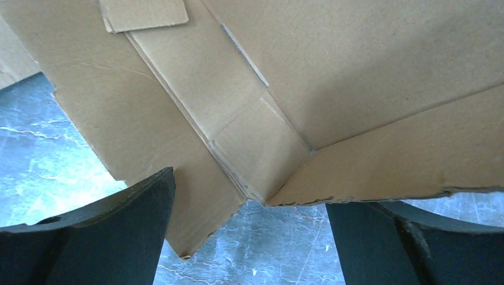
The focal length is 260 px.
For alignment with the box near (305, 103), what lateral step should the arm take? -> 3.8 cm right
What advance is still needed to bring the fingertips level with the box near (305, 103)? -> About 4.7 cm
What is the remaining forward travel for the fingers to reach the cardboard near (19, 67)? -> About 5.8 cm
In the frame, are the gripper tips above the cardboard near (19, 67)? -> No
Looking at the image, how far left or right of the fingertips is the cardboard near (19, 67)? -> 14.5 cm left
